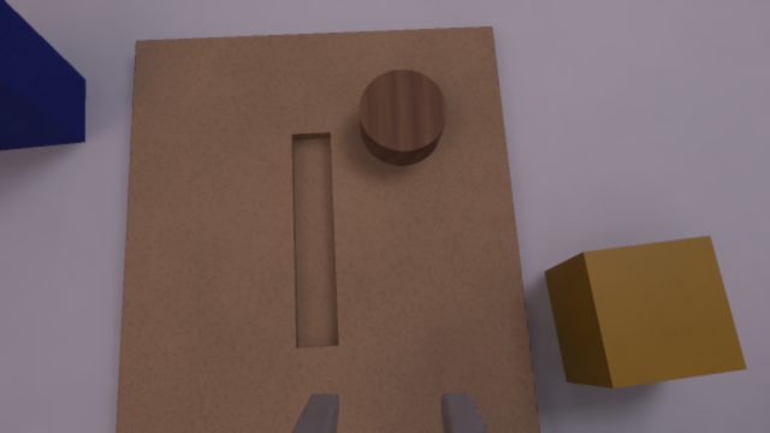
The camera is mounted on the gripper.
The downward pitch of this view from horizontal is 76 degrees.
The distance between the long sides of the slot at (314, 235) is 13 mm.
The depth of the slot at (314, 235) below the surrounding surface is 5 mm.
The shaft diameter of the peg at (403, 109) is 28 mm.
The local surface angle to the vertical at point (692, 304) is 90 degrees.
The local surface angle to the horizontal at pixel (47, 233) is 0 degrees.
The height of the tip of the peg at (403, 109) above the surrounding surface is 14 mm.
